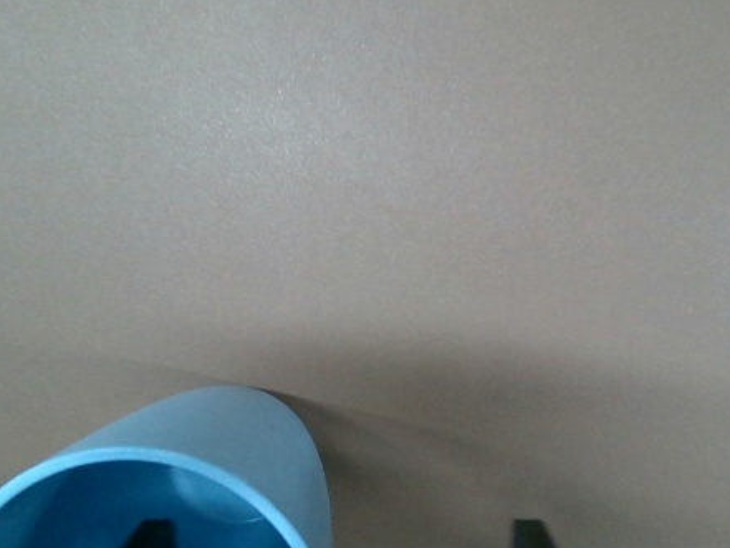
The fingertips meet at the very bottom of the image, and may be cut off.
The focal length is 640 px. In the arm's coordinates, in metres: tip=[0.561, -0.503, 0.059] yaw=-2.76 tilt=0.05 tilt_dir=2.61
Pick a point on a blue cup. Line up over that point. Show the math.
Blue cup: at (206, 464)
Where the gripper would land: (344, 539)
Error right in the image ≈ -0.027 m
Error up in the image ≈ 0.032 m
Image right, in the arm's axes = (cos(yaw), sin(yaw)) = (cos(-2.76), sin(-2.76)) = (-0.928, -0.372)
Image up, in the arm's axes = (-sin(yaw), cos(yaw)) = (0.372, -0.928)
Move = error right × image right + error up × image up = -0.027 × (-0.928, -0.372) + 0.032 × (0.372, -0.928) = (0.037, -0.020) m
New position = tip + move = (0.561, -0.503) + (0.037, -0.020) = (0.598, -0.523) m
Length of the move = √(0.037² + (-0.020)²) = 0.042 m
Lined up before the move (within 0.02 m)? 0.042 ≥ 0.02, so no
